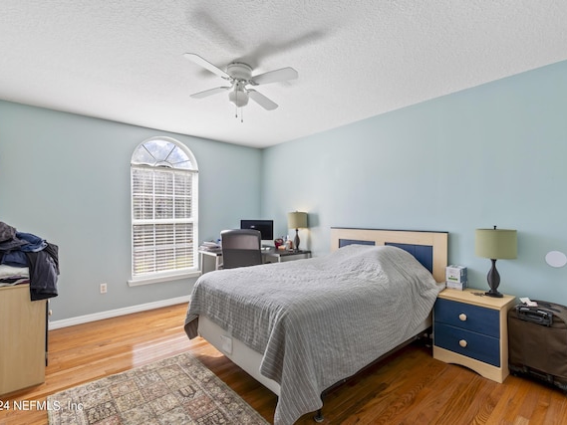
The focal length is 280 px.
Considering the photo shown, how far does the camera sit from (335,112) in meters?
3.36

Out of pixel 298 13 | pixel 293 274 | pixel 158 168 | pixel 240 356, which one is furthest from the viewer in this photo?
pixel 158 168

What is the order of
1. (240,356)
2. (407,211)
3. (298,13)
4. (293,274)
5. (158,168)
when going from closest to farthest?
1. (298,13)
2. (240,356)
3. (293,274)
4. (407,211)
5. (158,168)

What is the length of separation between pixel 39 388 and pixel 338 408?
88.3 inches

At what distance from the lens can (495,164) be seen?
2498 mm

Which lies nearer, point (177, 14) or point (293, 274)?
point (177, 14)

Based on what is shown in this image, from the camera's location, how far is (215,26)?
1835mm

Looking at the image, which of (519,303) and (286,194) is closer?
(519,303)

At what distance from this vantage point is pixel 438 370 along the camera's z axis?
2.32m

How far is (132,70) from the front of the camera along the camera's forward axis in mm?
2386

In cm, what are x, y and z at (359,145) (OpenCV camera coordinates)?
(100, -87, 363)

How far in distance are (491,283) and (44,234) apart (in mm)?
4618

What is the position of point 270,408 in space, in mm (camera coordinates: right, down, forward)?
(-84, 1327, 1895)

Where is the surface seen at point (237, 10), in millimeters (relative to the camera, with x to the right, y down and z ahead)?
(-271, -1211, 1687)

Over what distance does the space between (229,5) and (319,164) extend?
273 cm

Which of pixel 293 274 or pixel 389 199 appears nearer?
pixel 293 274

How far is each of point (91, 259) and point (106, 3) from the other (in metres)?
2.95

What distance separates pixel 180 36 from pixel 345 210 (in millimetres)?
2697

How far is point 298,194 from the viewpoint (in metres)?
4.54

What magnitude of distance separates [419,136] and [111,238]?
3.97 meters

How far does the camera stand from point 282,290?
2040 millimetres

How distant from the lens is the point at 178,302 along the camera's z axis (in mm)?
4235

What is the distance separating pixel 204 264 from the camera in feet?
14.5
